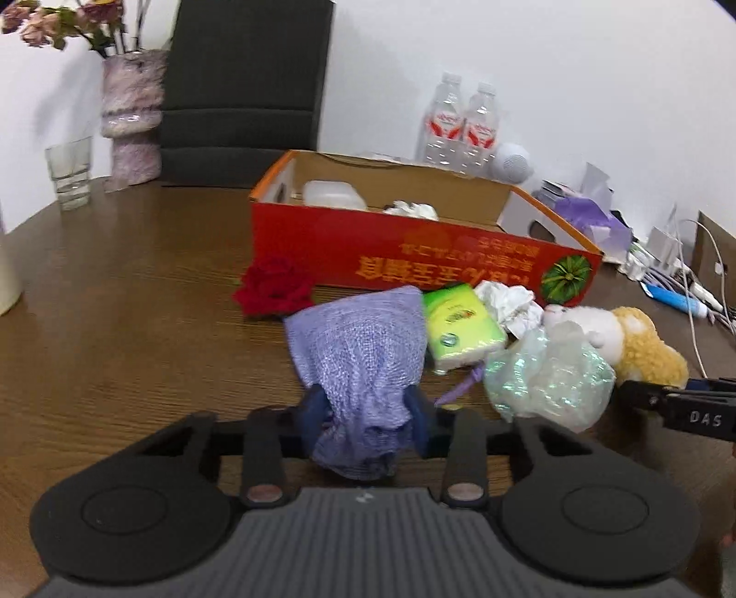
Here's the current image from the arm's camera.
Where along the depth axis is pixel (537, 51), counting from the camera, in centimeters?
44.4 centimeters
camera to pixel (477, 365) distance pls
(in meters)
0.222 meters
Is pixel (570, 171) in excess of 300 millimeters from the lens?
yes
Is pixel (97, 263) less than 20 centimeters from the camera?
no
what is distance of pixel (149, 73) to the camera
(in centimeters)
36.3 centimeters
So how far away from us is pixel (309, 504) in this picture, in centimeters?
5.6 centimeters
